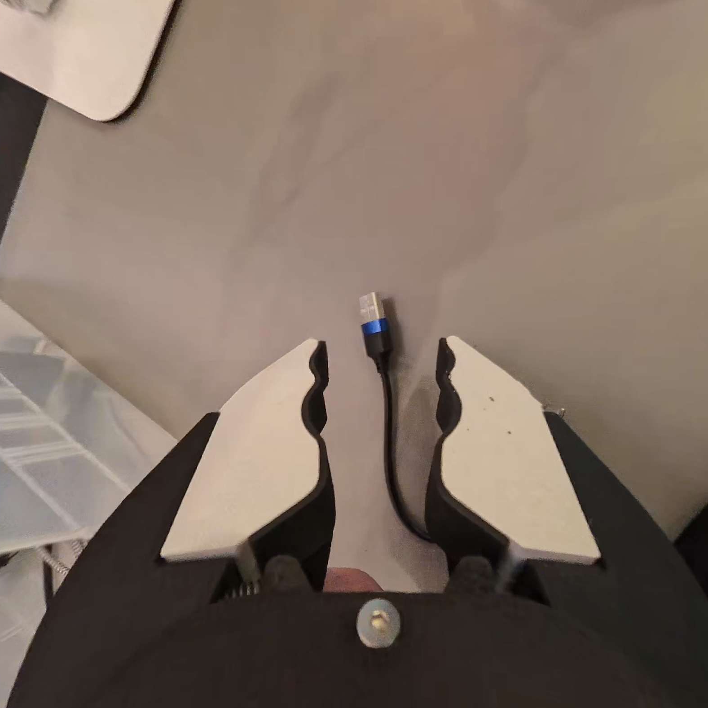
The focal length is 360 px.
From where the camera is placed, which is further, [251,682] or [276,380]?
[276,380]

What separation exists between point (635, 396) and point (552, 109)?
0.400ft

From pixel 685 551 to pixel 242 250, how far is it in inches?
9.22

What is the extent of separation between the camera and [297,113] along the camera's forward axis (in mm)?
194

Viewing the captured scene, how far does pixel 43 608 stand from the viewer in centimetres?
25.2

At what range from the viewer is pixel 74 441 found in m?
0.17

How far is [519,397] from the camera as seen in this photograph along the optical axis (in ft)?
0.30

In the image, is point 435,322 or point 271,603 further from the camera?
point 435,322

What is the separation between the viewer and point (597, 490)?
0.218 feet

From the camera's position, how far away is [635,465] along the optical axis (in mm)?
130

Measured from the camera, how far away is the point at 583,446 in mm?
76

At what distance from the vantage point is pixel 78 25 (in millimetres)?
250

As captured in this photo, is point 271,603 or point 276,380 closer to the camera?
point 271,603

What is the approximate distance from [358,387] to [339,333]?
0.03m

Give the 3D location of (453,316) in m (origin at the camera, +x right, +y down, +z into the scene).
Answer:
(0.045, -0.016, 0.160)

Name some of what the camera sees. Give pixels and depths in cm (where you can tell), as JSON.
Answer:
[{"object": "grey table", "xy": [556, 221], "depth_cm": 14.6}, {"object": "cable plug", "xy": [373, 324]}]

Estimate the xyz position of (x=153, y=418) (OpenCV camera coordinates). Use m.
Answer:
(-0.117, 0.039, 0.222)

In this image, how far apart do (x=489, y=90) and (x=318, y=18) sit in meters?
0.10
